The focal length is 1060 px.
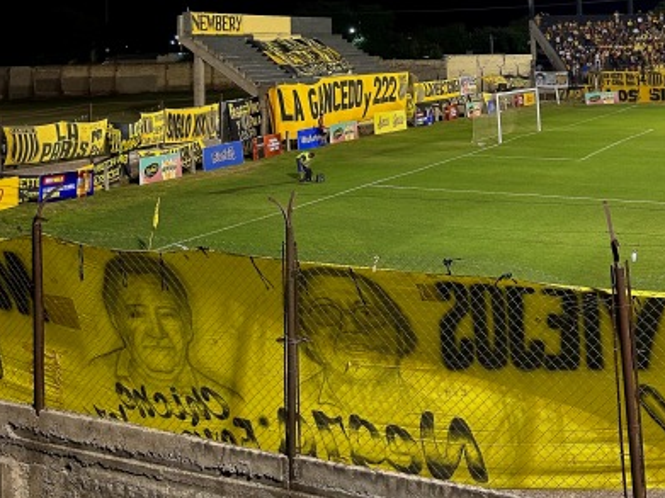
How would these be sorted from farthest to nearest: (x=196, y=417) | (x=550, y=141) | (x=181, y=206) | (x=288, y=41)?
(x=288, y=41) → (x=550, y=141) → (x=181, y=206) → (x=196, y=417)

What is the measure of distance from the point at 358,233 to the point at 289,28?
1388 inches

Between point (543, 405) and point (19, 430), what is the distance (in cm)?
503

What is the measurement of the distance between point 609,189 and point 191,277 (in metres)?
23.5

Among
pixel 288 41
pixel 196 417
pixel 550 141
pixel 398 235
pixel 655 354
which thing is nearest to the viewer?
pixel 655 354

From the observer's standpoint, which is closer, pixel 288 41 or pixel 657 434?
pixel 657 434

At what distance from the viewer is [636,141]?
143 feet

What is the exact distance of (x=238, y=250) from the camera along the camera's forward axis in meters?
22.3

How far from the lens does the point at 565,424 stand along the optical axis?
8.25 m

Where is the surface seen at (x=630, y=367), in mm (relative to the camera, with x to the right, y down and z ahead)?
(2081, 832, 7492)

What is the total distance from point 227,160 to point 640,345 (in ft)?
100

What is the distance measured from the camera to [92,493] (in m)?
9.75

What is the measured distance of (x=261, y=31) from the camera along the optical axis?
5488 centimetres

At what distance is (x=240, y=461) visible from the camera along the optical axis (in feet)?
29.7

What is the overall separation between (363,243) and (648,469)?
15.2 meters

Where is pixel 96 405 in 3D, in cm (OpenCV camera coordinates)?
(-224, 148, 1004)

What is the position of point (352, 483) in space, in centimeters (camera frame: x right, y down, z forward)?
(16, 190, 863)

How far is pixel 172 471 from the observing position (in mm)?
9352

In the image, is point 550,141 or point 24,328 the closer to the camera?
point 24,328

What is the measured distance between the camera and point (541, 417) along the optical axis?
27.2 feet

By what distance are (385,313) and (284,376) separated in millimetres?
1087

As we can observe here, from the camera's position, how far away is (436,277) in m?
8.37

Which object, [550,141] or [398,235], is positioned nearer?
[398,235]
